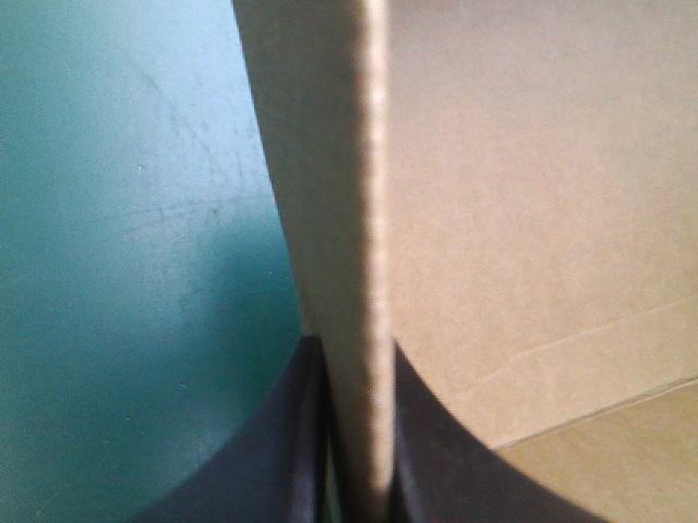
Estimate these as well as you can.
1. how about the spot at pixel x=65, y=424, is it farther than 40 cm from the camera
no
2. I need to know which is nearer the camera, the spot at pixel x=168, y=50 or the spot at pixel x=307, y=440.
the spot at pixel x=307, y=440
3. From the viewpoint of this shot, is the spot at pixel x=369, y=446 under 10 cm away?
yes
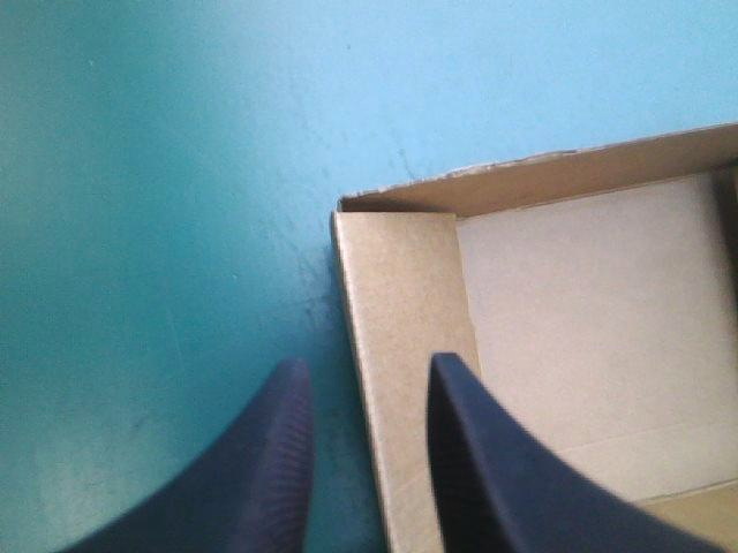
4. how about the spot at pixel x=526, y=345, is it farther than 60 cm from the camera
no
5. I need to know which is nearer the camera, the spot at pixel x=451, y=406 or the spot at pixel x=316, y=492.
the spot at pixel x=451, y=406
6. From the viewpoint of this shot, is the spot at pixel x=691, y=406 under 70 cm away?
yes
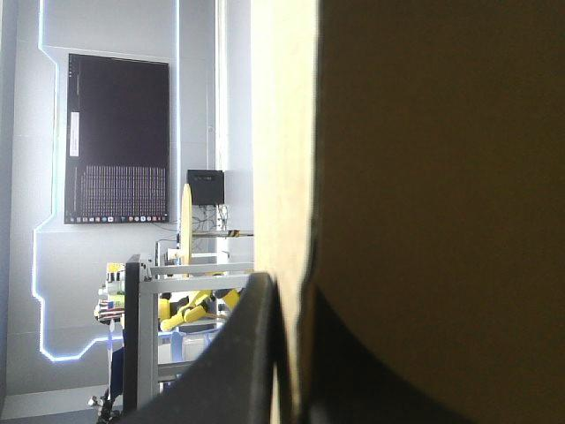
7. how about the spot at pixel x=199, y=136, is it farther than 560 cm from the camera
no
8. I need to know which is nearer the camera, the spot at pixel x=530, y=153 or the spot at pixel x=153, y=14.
the spot at pixel x=530, y=153
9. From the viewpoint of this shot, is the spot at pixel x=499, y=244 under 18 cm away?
yes
